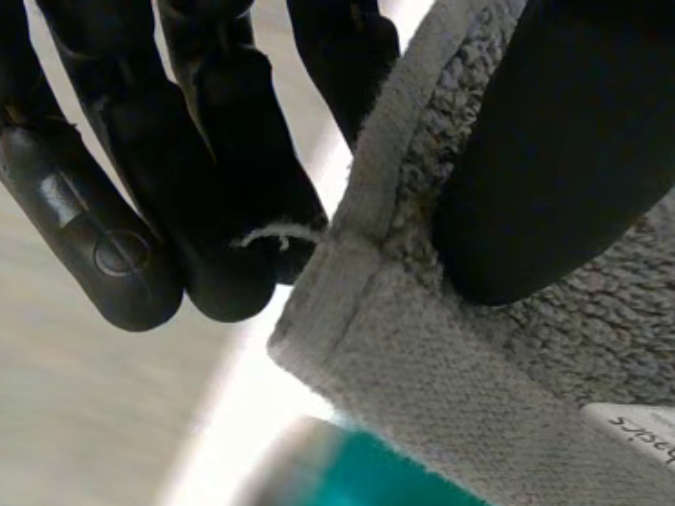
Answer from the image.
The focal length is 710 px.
Input: How far away does the point at (97,354) sit from the point where this was shot? [cm]
Output: 58.9cm
Input: Distance of the point at (171,477) from the lens? [cm]
Output: 62.9cm
Input: i need the depth for the point at (117,363)
[cm]
Output: 59.7cm
Input: How far do you reckon the point at (171,477) is from the point at (60,494)? [cm]
Output: 9.7cm
Input: How far away from the viewer does the point at (211,450) sit? [cm]
Output: 60.2cm
Input: I want to know how far the point at (146,389) is from the camera. [cm]
Output: 61.2cm
